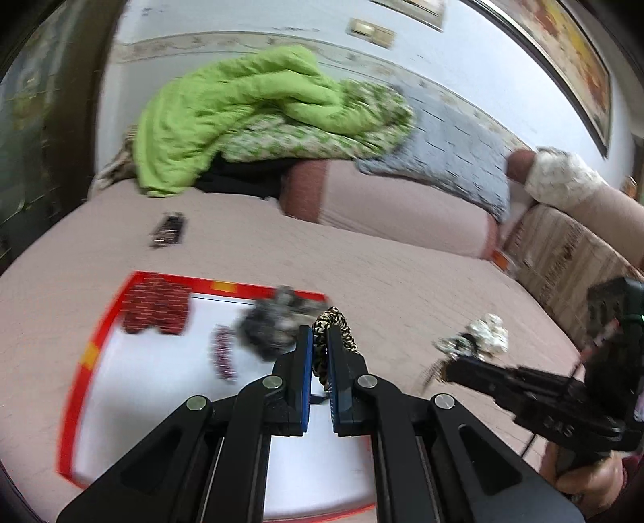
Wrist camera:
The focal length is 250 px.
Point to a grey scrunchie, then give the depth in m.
(x=274, y=322), 0.227 m
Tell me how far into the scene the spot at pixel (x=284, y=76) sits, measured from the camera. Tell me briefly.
0.538 m from the camera.
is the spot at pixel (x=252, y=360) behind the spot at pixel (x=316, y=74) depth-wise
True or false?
false
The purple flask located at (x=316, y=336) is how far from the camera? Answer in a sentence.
There isn't a purple flask in this view.
